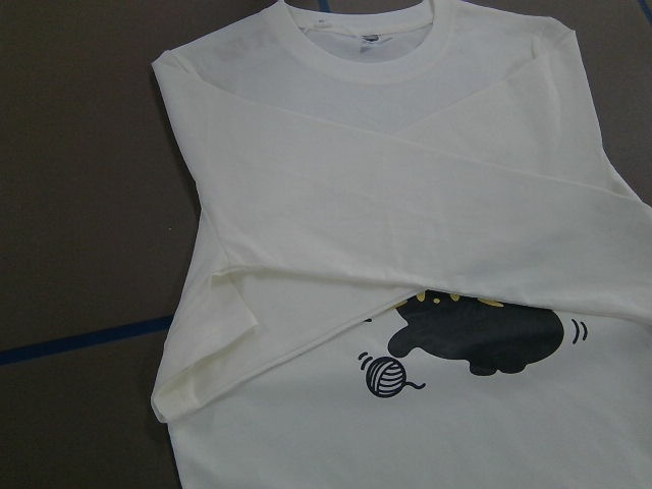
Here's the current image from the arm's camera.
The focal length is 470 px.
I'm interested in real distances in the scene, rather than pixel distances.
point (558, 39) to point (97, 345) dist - 22 inches
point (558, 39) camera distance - 21 inches
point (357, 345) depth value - 15 inches
